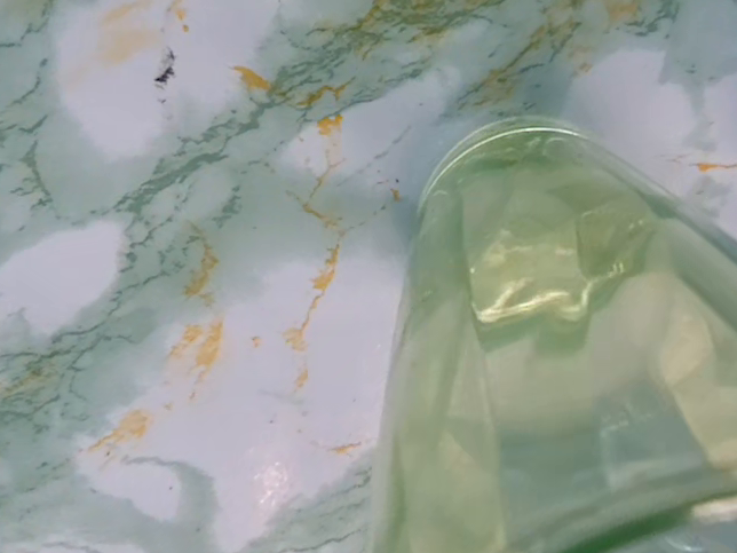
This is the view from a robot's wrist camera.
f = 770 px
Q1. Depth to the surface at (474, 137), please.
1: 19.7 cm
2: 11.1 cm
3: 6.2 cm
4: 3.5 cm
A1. 1

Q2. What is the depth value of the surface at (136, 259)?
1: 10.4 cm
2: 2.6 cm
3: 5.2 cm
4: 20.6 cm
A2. 4

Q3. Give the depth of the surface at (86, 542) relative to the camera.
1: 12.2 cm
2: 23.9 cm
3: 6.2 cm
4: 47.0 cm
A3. 2

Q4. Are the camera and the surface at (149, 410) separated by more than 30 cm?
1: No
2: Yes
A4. 1

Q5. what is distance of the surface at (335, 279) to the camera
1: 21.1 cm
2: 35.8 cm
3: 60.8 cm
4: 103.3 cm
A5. 1

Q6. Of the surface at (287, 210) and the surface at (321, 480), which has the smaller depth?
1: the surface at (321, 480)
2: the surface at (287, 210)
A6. 2

